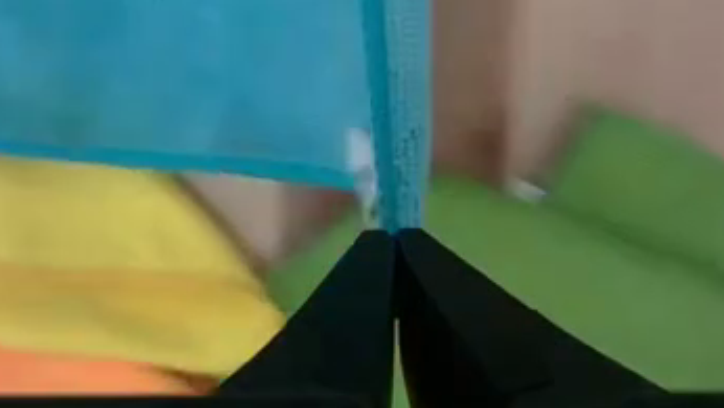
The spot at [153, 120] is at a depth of 0.238 meters.
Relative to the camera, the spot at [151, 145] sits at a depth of 0.240 meters.
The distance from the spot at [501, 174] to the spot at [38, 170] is 0.167 meters.
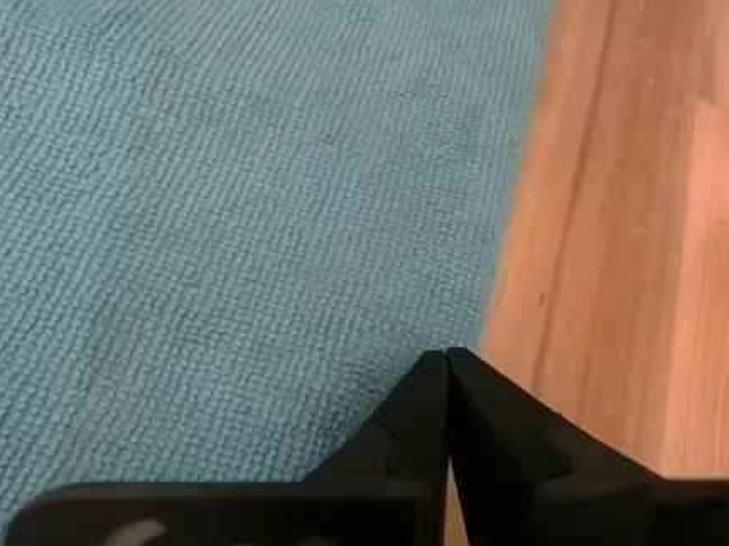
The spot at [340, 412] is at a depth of 0.112 meters.
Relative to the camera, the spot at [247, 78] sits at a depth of 0.138 meters.
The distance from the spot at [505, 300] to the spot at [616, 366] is 0.031 meters.
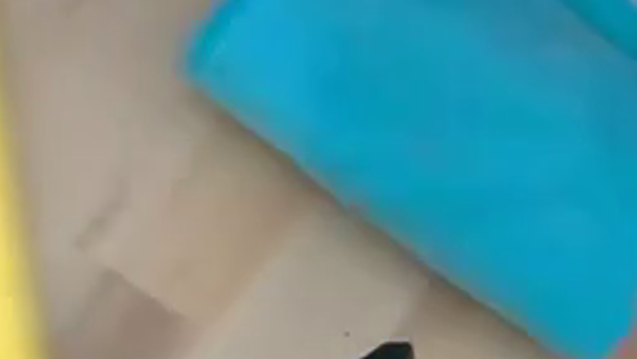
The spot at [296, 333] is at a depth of 0.236 meters.
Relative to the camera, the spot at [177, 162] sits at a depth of 0.245 meters.
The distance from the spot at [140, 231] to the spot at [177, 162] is 0.023 meters.
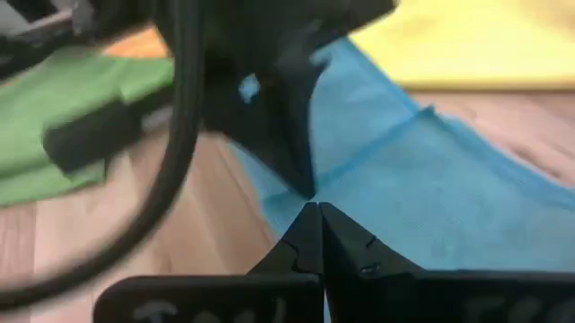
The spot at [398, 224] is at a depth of 0.182 meters.
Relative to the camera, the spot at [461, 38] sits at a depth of 0.267 meters.
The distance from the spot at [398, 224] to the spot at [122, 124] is 0.159 meters.
